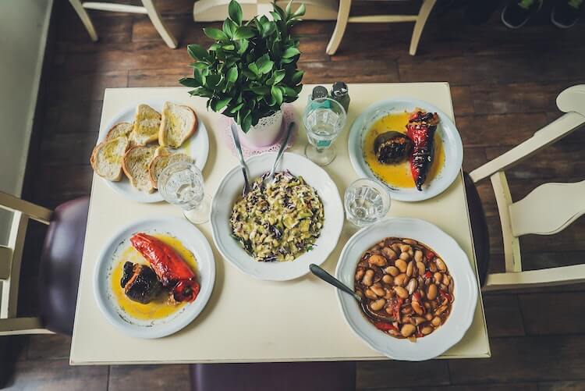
<question>For the bowl of beans near (406, 288), is its width over 0.19 m? (Y/N)</question>
<answer>Y</answer>
<question>Planning a pinch grasp on the food plate with oil near (161, 305): how wide is it (meters)?</question>
<answer>0.240 m</answer>
<question>Check the length of the roasted red pepper near (421, 144). Give it in meters.</question>
<answer>0.154 m</answer>
<question>What is the distance between the white plate near (455, 271) and the serving spoon near (348, 291), measured point to point (meters)?</question>
<answer>0.210 m</answer>
<question>distance from camera to the food plate with oil near (161, 305) (meters)?</question>
<answer>1.127 m</answer>
<question>Width of the white plate near (455, 271) greater than 0.46 m? (Y/N)</question>
<answer>N</answer>
